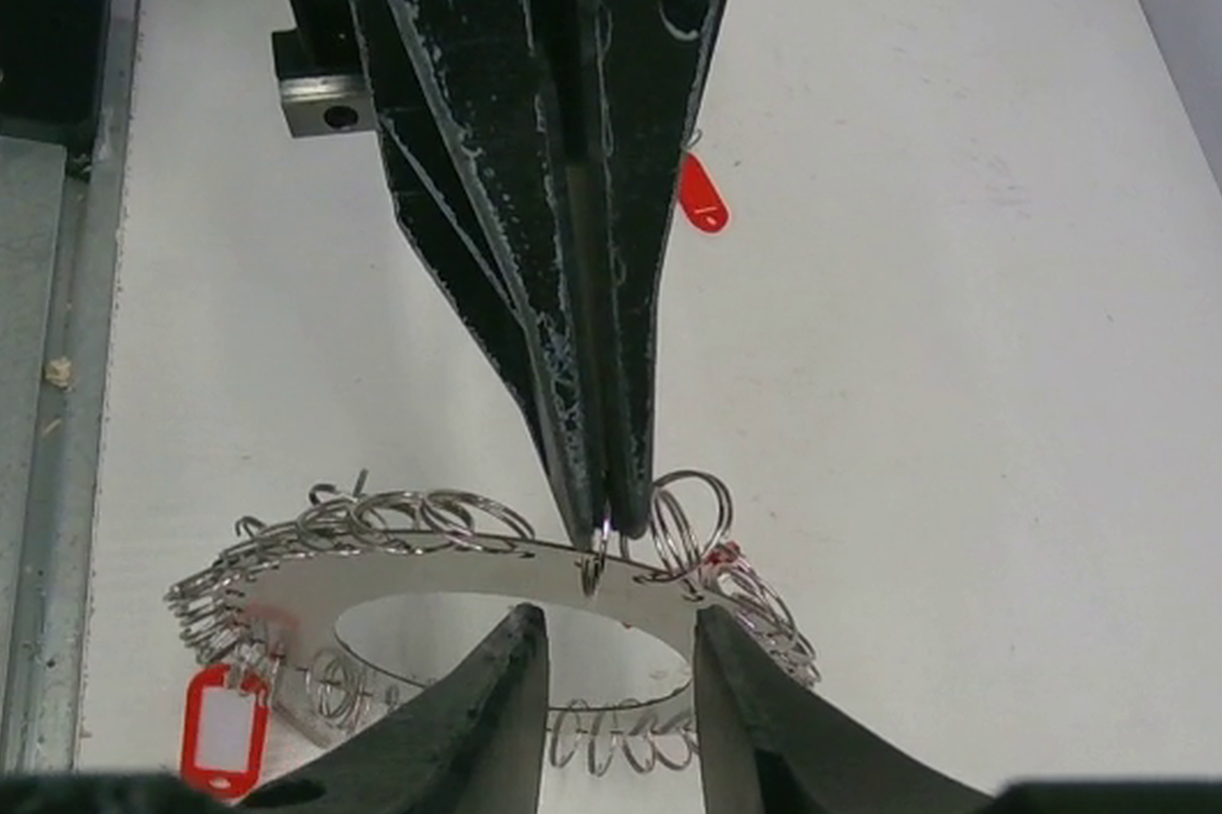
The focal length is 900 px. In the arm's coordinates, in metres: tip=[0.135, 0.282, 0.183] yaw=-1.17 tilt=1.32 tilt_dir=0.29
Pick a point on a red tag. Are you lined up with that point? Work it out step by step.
Red tag: pixel (224, 732)
Spot straight below the gripper: (430, 764)
Offset right in the picture ≈ -0.064 m
Offset up in the picture ≈ 0.005 m
Picture right, in the arm's axes = (cos(yaw), sin(yaw)) = (cos(-1.17), sin(-1.17)) = (0.390, -0.921)
Picture up, in the arm's axes = (-sin(yaw), cos(yaw)) = (0.921, 0.390)
Move = offset right × picture right + offset up × picture up = -0.064 × (0.390, -0.921) + 0.005 × (0.921, 0.390) = (-0.020, 0.061) m
New position = tip + move = (0.135, 0.282) + (-0.020, 0.061) = (0.115, 0.343) m
Distance to move = √((-0.020)² + 0.061²) = 0.064 m
Lined up (within 0.02 m)? 0.064 ≥ 0.02, so no
